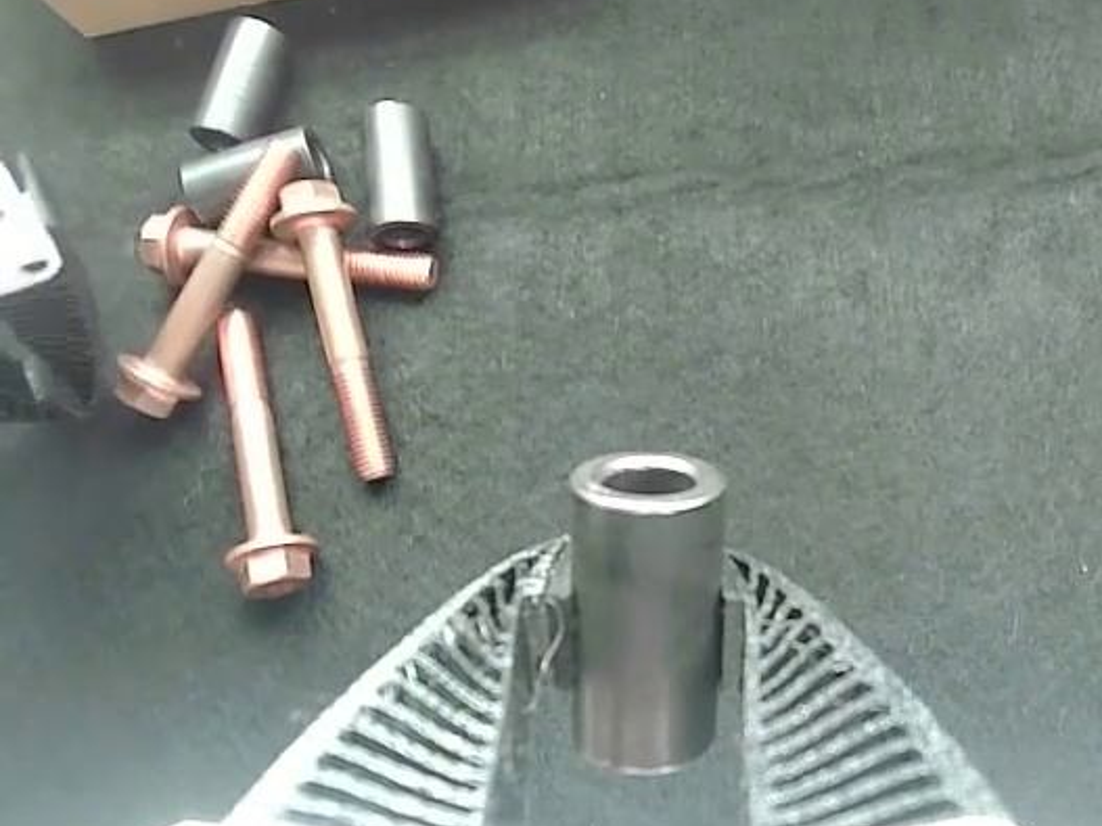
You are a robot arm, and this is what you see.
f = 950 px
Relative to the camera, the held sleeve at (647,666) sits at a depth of 115 millimetres.
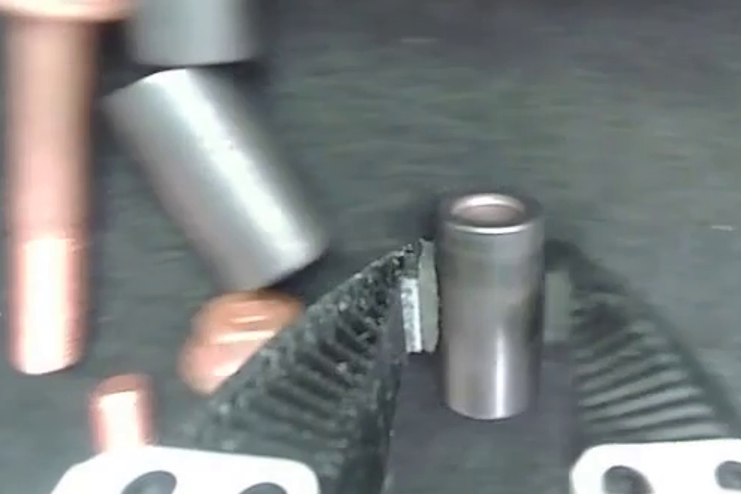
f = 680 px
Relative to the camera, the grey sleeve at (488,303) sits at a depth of 107 millimetres.
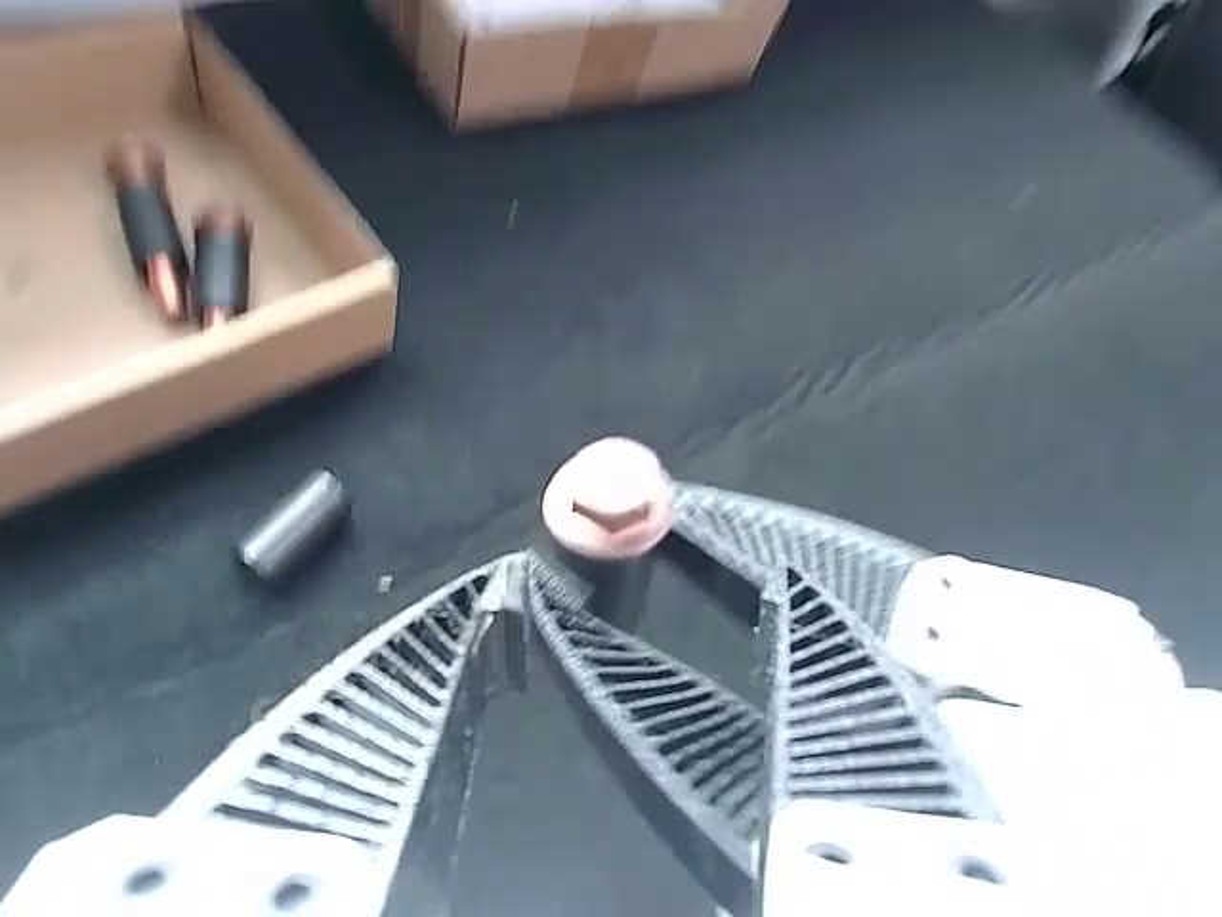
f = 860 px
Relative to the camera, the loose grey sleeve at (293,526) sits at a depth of 264 millimetres.
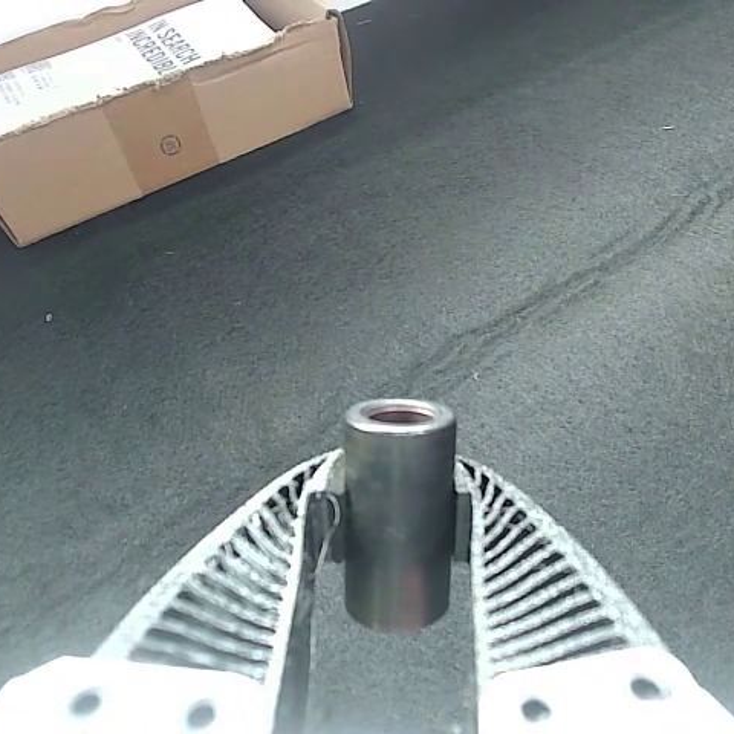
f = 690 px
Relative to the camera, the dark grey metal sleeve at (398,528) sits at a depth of 116 millimetres.
